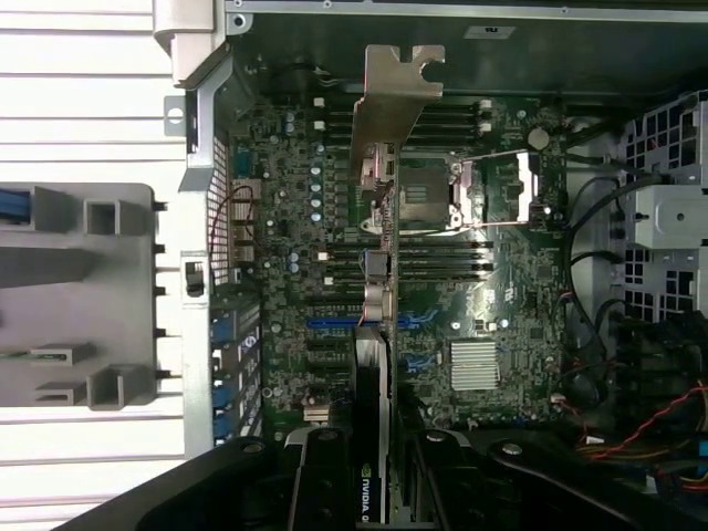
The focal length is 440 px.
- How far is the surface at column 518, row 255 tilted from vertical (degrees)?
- about 88°
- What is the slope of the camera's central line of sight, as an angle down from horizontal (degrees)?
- about 87°
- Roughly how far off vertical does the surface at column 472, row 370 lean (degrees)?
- about 88°
